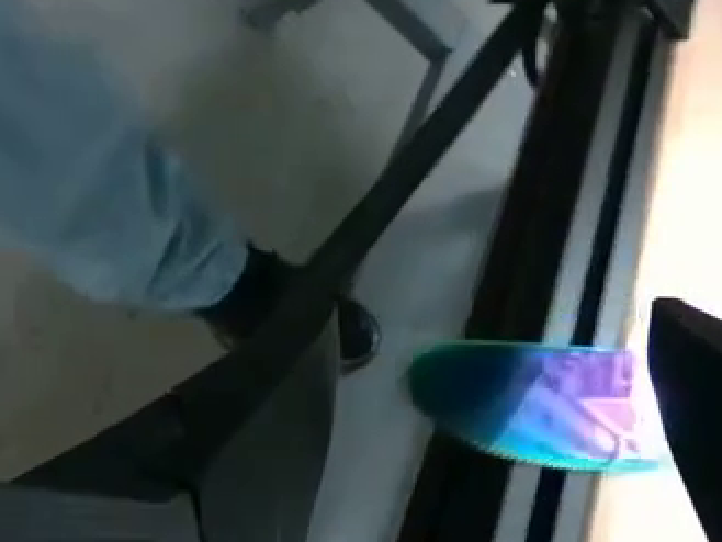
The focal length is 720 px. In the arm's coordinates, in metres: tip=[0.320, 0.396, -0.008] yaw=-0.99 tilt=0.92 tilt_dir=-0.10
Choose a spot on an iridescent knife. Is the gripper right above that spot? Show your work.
Iridescent knife: at (547, 409)
Where the gripper would land: (514, 342)
Error right in the picture: about 0.003 m
Error up in the picture: about -0.010 m
Picture right, in the arm's axes = (cos(yaw), sin(yaw)) = (cos(-0.99), sin(-0.99)) = (0.549, -0.836)
Picture up, in the arm's axes = (-sin(yaw), cos(yaw)) = (0.836, 0.549)
Move = error right * picture right + error up * picture up = 0.003 * (0.549, -0.836) + (-0.010) * (0.836, 0.549) = (-0.007, -0.008) m
New position = tip + move = (0.320, 0.396) + (-0.007, -0.008) = (0.313, 0.388) m
Length of the move = sqrt((-0.007)^2 + (-0.008)^2) = 0.011 m
Lined up (within 0.02 m)? 0.011 < 0.02, so yes
